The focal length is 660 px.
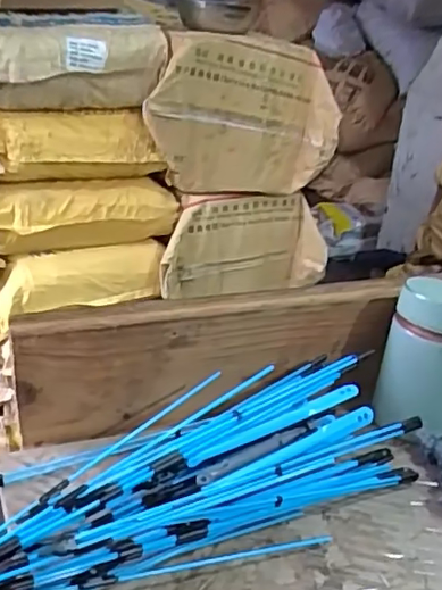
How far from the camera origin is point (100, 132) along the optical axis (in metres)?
1.346

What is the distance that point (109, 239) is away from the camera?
1439 mm

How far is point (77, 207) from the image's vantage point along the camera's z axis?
1.360m

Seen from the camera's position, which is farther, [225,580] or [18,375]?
[18,375]

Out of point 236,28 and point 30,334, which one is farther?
point 236,28

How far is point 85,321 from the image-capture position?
1.418 feet

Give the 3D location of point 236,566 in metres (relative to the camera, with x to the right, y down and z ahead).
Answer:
(0.009, 0.157, 0.381)

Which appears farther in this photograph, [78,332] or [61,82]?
[61,82]

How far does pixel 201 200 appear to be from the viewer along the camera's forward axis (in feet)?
4.772

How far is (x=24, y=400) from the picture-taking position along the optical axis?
17.21 inches

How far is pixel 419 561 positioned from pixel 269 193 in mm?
1174

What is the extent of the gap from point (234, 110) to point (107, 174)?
0.984 feet

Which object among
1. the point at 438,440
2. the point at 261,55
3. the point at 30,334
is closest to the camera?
the point at 30,334

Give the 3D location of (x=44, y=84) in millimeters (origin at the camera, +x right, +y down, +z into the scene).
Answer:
(-335, -399, 1232)

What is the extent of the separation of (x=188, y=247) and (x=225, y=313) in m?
1.036

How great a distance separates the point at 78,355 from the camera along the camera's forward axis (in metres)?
0.437

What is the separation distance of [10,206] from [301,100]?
0.658m

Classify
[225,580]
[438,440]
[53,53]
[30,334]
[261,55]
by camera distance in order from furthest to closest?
[261,55] > [53,53] > [438,440] > [30,334] > [225,580]

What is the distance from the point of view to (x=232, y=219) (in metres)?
1.503

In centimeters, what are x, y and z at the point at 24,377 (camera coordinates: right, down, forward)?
(-13.1, 5.5, 42.8)

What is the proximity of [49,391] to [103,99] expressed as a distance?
3.276ft

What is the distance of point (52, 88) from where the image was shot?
49.12 inches

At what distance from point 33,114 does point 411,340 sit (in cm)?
102.1
